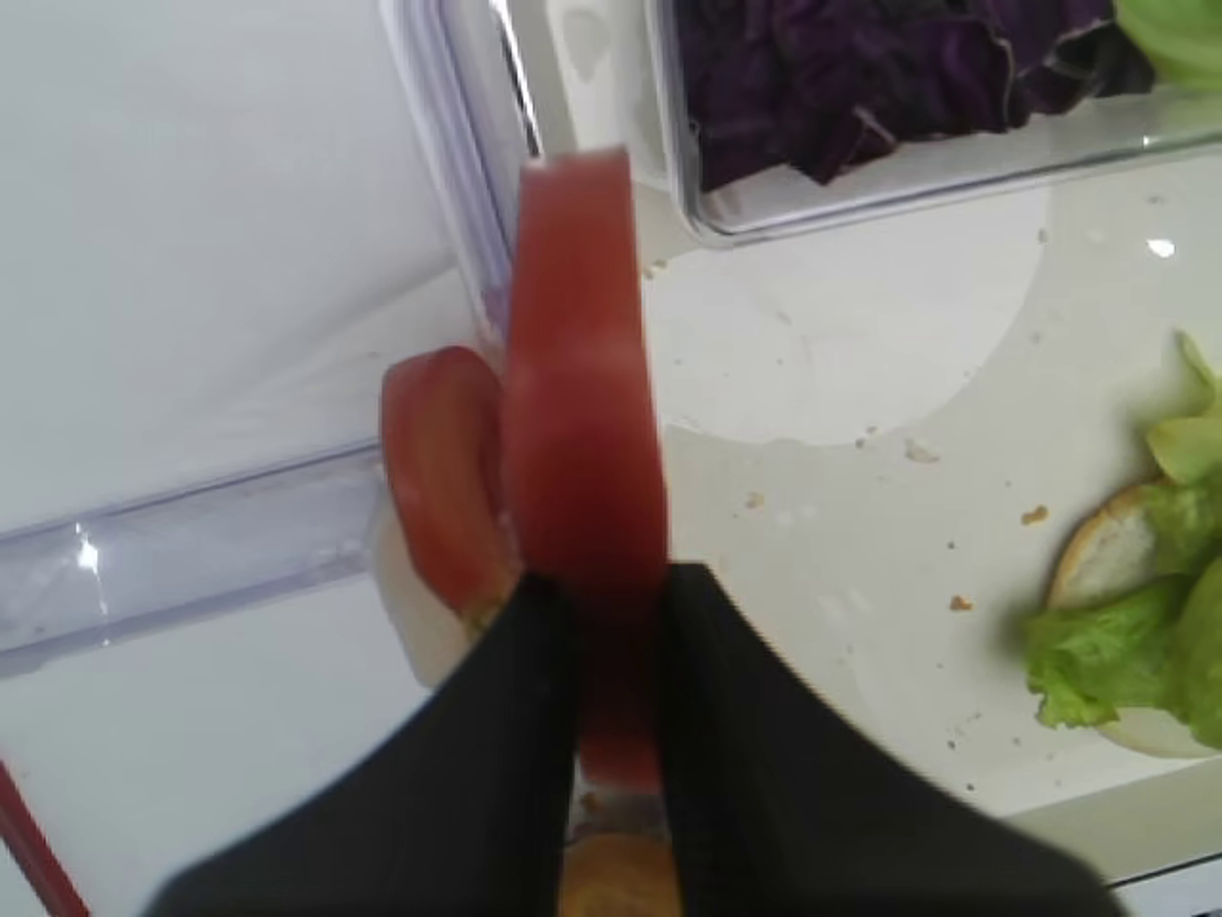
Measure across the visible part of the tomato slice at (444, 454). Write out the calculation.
Actual size ≈ 5.1 cm
Edges: (435, 353), (459, 615)
Apparent size = sqrt((459 - 435)^2 + (615 - 353)^2) = 263 px
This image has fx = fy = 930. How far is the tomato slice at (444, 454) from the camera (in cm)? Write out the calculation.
Depth = focal length * actual size / apparent size = 930 * 5.1 / 263 = 18.0 cm
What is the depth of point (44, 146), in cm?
19.8
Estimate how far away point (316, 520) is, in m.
0.234
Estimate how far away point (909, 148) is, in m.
0.191
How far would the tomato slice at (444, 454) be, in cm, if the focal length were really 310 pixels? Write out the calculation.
Depth = focal length * actual size / apparent size = 310 * 5.1 / 263 = 6.0 cm
